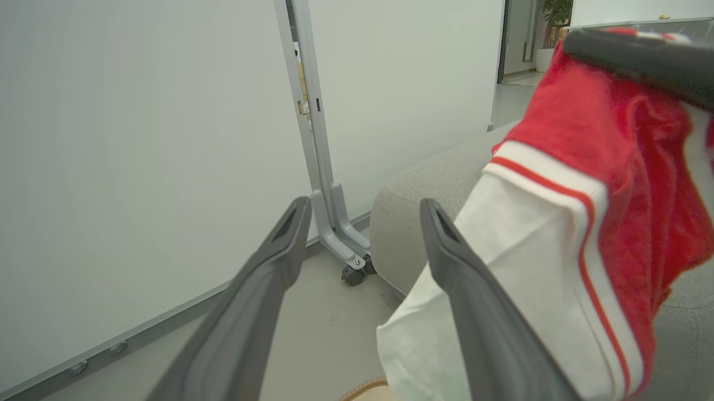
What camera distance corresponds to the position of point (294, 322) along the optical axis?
0.682 m

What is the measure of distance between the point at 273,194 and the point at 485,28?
1.076 metres

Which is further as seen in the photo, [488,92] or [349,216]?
[488,92]

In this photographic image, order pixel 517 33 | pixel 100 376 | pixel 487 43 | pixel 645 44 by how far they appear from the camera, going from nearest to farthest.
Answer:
1. pixel 645 44
2. pixel 100 376
3. pixel 487 43
4. pixel 517 33

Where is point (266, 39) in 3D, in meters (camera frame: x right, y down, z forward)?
(-0.210, -0.354, 0.625)

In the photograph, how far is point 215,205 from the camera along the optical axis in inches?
25.82

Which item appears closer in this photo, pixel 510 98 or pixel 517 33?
pixel 510 98

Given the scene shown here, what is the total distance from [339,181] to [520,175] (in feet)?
2.514

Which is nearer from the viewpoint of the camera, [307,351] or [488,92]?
[307,351]

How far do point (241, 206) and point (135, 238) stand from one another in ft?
0.748

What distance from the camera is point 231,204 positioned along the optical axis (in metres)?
0.679

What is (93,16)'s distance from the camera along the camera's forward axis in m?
0.436

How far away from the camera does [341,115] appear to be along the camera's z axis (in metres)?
0.801

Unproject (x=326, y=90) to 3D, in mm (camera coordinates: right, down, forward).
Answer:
(-83, -279, 749)

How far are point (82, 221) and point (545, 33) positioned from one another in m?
5.631

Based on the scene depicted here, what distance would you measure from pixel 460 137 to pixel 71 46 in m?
1.214

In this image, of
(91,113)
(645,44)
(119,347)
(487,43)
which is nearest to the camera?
(645,44)

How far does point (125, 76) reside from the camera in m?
0.488

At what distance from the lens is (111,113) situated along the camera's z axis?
0.490m

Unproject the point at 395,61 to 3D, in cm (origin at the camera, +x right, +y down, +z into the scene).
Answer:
(12.1, -41.5, 86.3)

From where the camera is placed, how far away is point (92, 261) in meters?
0.531

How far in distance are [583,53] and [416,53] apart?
0.909 m

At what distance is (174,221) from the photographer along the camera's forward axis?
0.609 m
